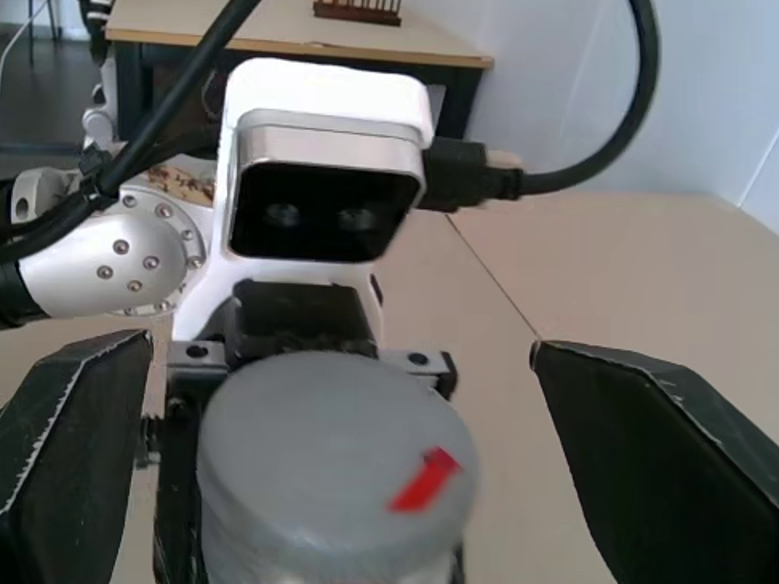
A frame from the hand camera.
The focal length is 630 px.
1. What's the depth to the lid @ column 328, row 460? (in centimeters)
9.2cm
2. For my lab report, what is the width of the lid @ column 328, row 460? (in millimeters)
42mm
